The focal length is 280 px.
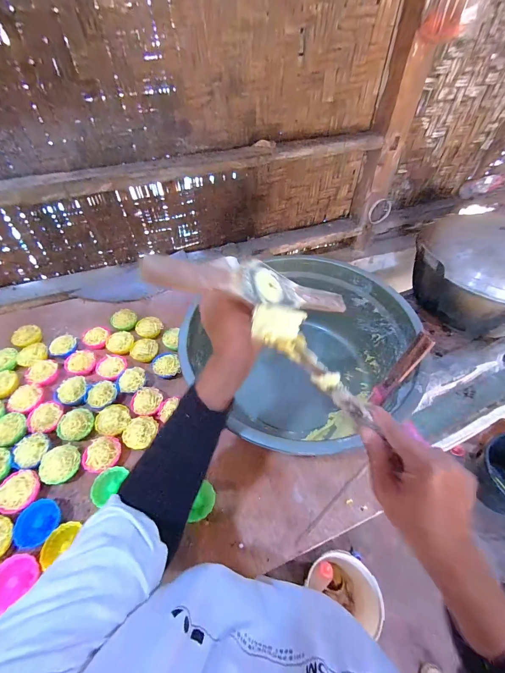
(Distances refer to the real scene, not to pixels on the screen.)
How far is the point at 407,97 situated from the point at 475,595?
1.043 meters

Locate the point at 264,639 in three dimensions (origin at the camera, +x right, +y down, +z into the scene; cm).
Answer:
(1.0, 24.9, 23.2)

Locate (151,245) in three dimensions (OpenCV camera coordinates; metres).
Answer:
(-0.325, -0.293, 0.908)

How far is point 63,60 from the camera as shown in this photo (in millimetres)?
607

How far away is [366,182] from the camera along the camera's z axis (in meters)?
0.952

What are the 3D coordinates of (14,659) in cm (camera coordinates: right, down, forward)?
(-14.2, 19.2, 16.8)

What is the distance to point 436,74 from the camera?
2.700 ft

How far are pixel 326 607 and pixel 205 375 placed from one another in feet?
0.829

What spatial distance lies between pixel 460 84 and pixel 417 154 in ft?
0.632

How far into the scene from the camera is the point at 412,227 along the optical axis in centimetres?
112.0

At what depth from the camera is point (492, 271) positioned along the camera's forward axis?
724mm

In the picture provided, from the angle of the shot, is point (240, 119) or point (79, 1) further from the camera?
point (240, 119)

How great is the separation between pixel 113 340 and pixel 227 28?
29.39 inches

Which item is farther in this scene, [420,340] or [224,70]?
[224,70]

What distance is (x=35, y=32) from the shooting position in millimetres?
569

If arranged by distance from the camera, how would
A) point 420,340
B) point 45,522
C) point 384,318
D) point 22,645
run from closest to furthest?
point 22,645, point 420,340, point 45,522, point 384,318

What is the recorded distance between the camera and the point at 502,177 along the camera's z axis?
1231mm

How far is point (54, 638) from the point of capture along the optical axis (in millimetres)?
184

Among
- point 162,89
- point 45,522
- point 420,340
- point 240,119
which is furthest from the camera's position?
point 240,119

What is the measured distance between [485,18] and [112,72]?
96.4 cm

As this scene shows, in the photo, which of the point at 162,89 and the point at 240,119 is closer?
the point at 162,89

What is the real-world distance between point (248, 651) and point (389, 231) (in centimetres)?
127.8

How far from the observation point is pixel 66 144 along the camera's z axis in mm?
696
